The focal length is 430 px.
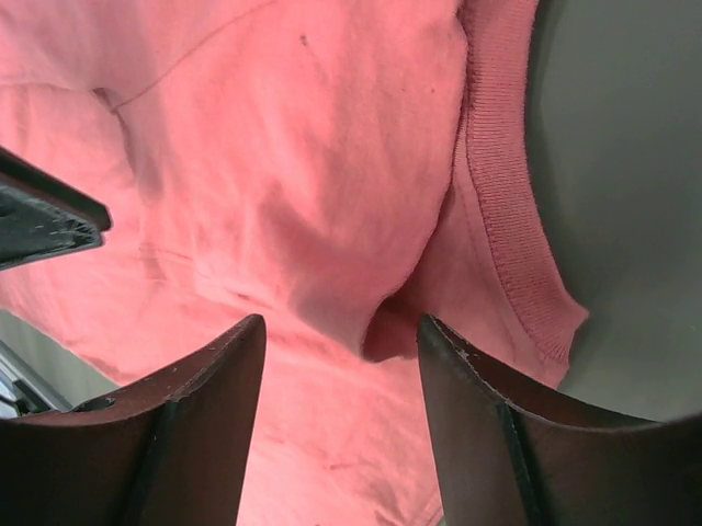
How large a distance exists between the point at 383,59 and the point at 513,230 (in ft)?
0.24

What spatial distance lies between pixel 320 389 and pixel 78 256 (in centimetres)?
26.0

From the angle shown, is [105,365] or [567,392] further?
[105,365]

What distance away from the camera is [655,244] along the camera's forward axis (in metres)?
0.12

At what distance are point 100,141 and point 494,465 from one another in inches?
11.89

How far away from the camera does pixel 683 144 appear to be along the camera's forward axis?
113mm

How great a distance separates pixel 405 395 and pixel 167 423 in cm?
14.1

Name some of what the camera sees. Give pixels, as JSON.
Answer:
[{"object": "ribbed band", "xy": [499, 219]}]

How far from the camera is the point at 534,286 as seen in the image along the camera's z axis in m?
0.14

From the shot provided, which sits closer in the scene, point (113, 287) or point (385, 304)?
point (385, 304)

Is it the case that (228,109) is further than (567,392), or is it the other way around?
(228,109)

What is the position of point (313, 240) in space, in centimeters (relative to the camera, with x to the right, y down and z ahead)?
(-1.5, -1.0, 17.1)

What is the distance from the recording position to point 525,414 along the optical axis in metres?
0.07

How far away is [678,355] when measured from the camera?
13.0 centimetres

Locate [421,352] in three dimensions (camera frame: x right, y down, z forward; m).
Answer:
(0.024, 0.029, 0.144)

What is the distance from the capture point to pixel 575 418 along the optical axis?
0.07m

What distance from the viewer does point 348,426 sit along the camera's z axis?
0.741 ft

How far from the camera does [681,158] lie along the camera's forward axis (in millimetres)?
114
